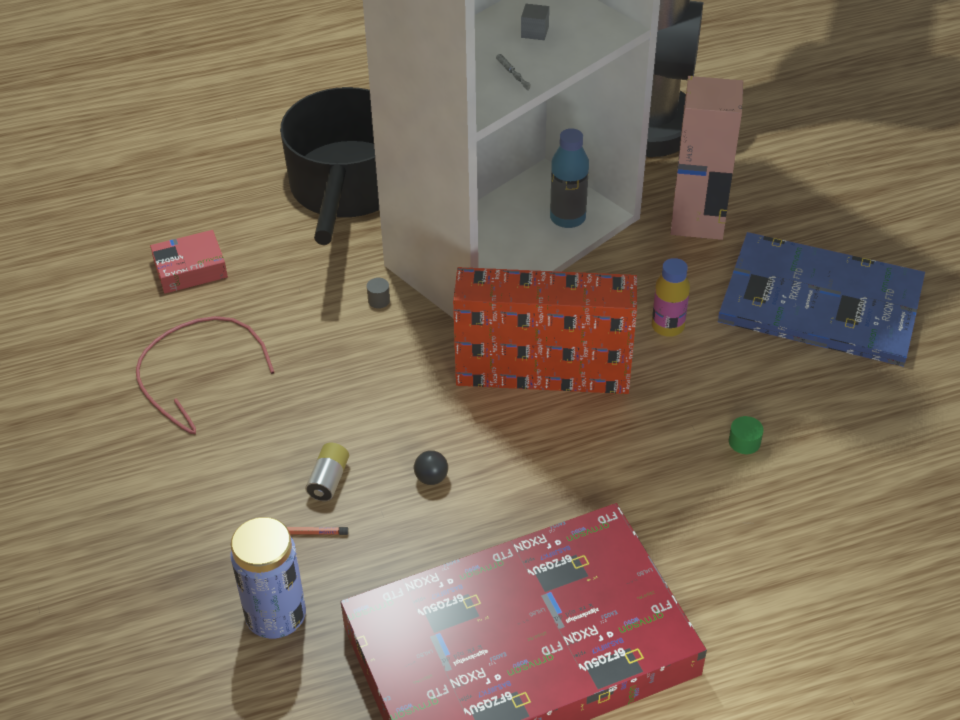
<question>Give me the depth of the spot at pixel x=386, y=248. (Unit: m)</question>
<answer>Maybe 1.88 m.</answer>
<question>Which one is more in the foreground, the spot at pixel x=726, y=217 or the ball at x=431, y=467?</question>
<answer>Should be the ball at x=431, y=467.</answer>
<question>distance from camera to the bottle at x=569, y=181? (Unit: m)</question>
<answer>Estimated at 1.88 m.</answer>
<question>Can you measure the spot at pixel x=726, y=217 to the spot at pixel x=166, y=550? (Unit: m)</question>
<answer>Close to 0.88 m.</answer>
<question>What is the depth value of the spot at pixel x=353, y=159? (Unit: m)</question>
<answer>2.06 m.</answer>
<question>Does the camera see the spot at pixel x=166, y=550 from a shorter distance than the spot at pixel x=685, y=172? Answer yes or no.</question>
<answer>yes</answer>
